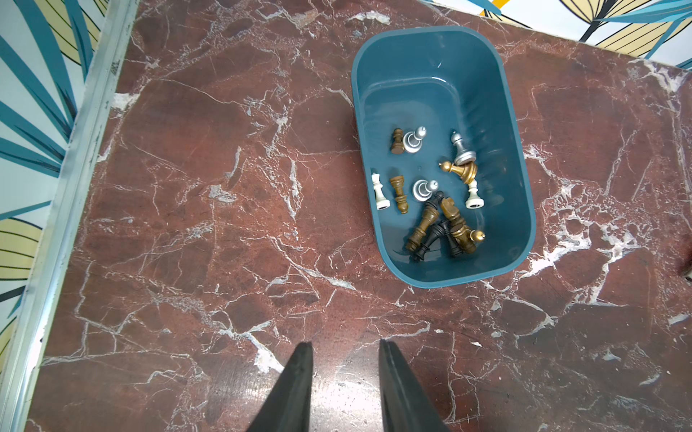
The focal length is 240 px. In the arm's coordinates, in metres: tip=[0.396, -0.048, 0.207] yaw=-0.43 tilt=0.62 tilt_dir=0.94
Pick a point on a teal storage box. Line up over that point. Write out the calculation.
Teal storage box: pixel (429, 78)
Spot straight below the gripper: (322, 284)
Offset right in the image ≈ 0.133 m
Offset up in the image ≈ 0.241 m
Image right, in the arm's axes = (cos(yaw), sin(yaw)) = (cos(-0.43), sin(-0.43)) = (0.909, -0.417)
Image up, in the arm's axes = (-sin(yaw), cos(yaw)) = (0.417, 0.909)
Move = offset right · image right + offset up · image up = 0.133 · (0.909, -0.417) + 0.241 · (0.417, 0.909) = (0.221, 0.164) m
New position = tip + move = (0.396, -0.048) + (0.221, 0.164) = (0.617, 0.116) m
Distance to move = √(0.221² + 0.164²) = 0.275 m
Already lined up (within 0.02 m)? 0.275 ≥ 0.02, so no
